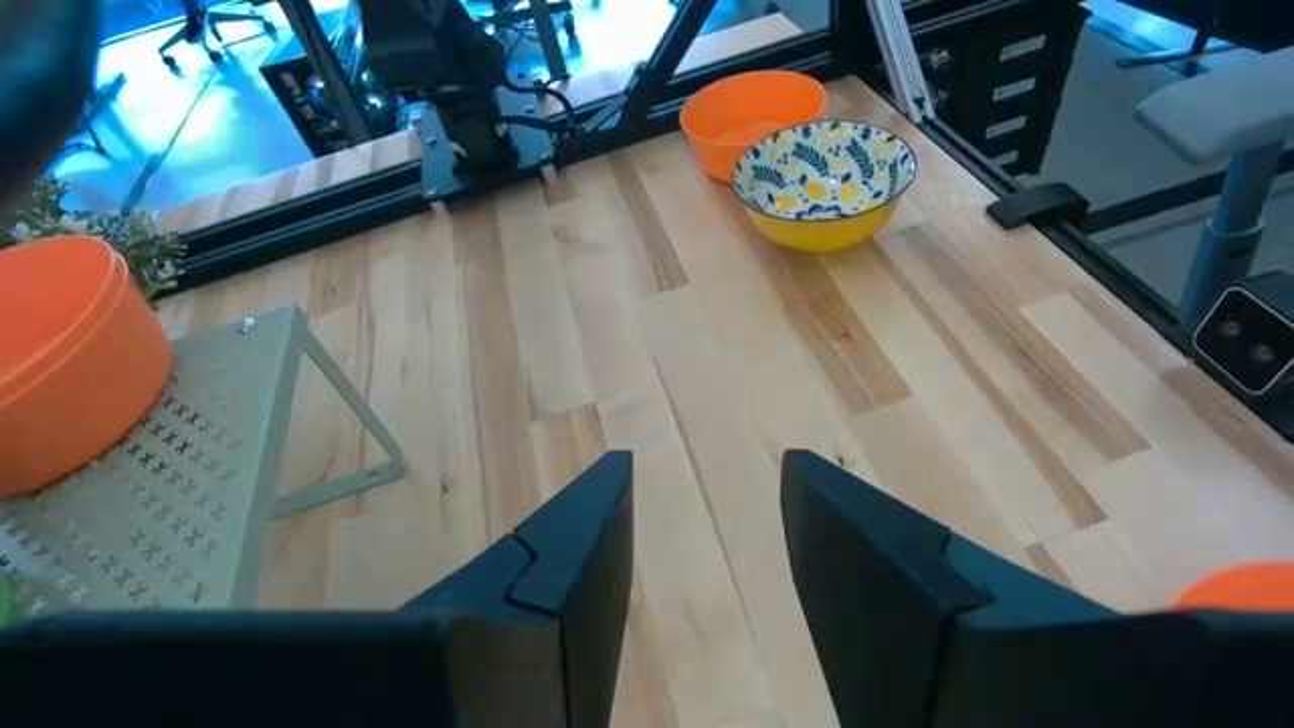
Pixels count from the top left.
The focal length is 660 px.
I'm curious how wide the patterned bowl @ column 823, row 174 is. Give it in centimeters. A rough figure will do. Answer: about 12 centimeters
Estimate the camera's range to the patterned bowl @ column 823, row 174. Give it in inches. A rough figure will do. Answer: about 19 inches
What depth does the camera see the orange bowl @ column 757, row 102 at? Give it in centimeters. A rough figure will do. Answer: about 57 centimeters
